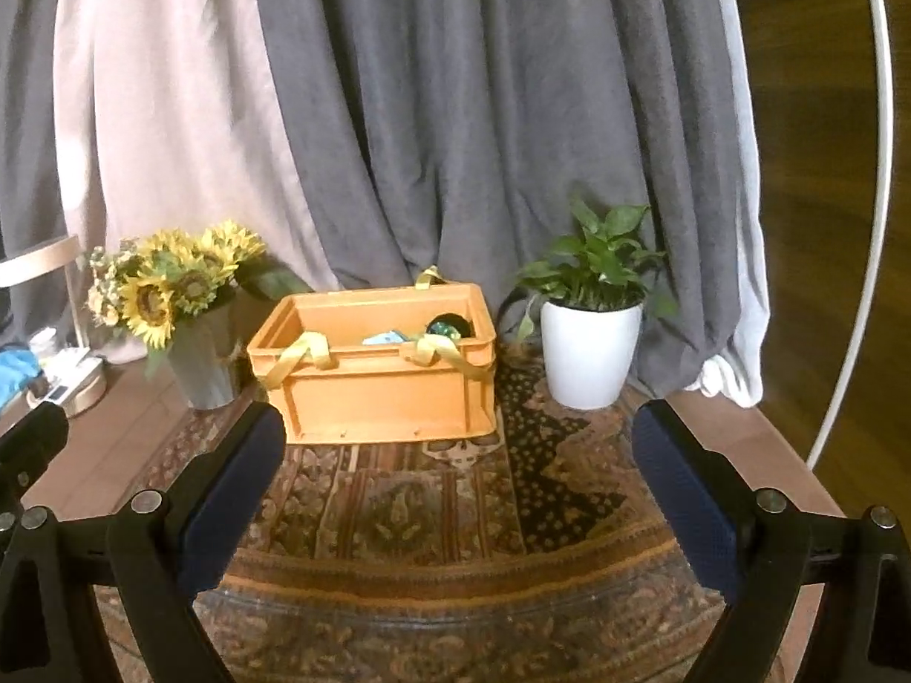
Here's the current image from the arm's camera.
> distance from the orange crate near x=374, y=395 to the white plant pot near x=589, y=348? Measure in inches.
Approximately 10.7 inches.
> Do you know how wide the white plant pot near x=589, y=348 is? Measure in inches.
Looks like 4.7 inches.
